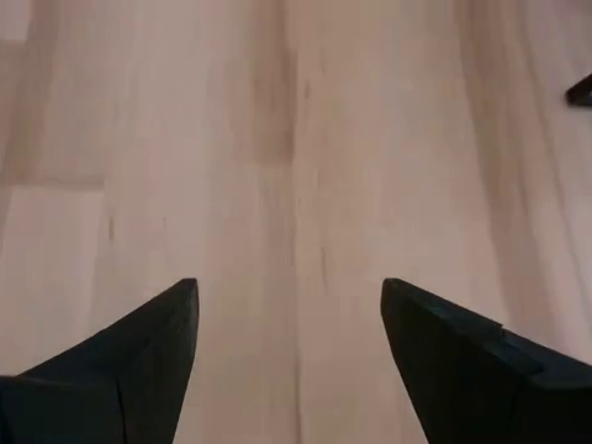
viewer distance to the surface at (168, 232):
18.1 cm
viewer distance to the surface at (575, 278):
23.2 cm
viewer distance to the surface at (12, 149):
17.3 cm
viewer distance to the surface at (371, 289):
19.9 cm
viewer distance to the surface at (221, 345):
17.2 cm
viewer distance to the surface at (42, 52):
19.1 cm
